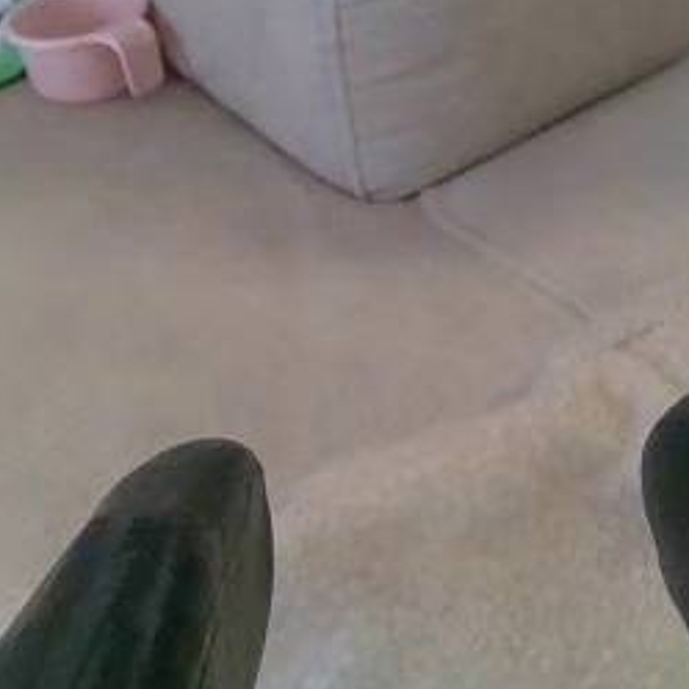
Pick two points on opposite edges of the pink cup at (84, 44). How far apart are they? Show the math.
Physical size ≈ 7.0 cm
Edge pixels: (24, 60), (153, 28)
Size in pixels = √((153 − 24)² + (60 − 28)²) = 133 px
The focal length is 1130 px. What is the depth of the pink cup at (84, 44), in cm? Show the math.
Depth = focal length × physical size ÷ size in pixels = 1130 × 7.0 ÷ 133 = 59.5 cm
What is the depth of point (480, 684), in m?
0.174
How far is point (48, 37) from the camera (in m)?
0.588
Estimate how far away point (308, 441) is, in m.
0.390
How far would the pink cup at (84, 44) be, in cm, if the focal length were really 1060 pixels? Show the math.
Depth = focal length × physical size ÷ size in pixels = 1060 × 7.0 ÷ 133 = 55.8 cm
